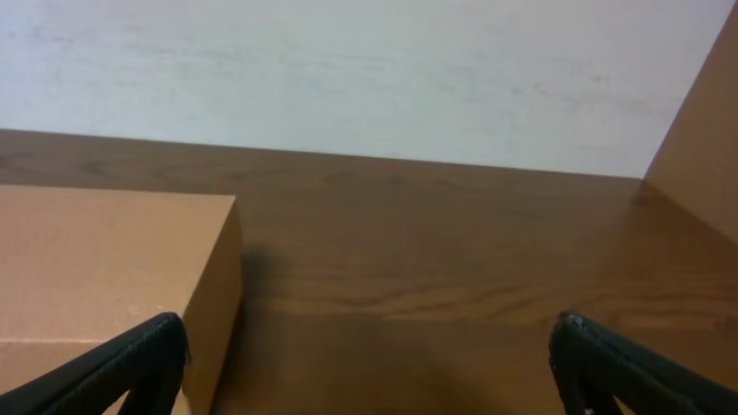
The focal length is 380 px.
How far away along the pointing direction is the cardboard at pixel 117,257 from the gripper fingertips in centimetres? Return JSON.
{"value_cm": 10.4}
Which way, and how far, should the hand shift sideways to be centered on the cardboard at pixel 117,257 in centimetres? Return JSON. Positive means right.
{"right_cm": -14.0}
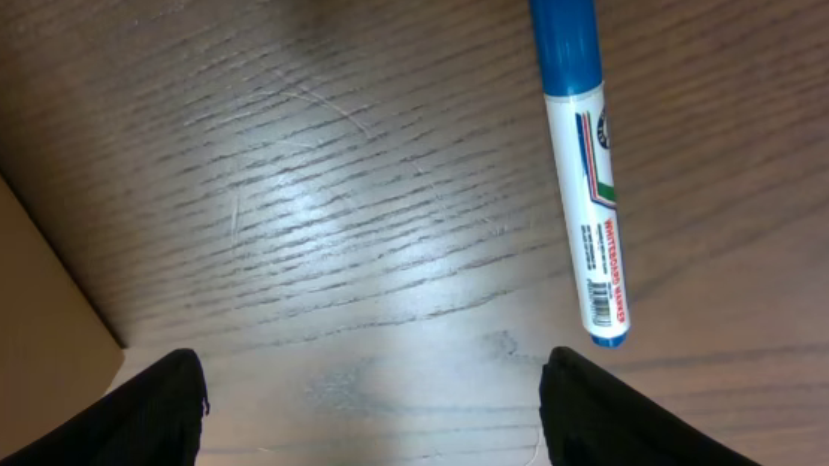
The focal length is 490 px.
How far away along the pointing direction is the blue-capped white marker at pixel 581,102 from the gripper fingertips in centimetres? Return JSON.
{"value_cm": 5.5}
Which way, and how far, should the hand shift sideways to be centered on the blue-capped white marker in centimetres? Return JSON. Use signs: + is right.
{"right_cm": 5.5}
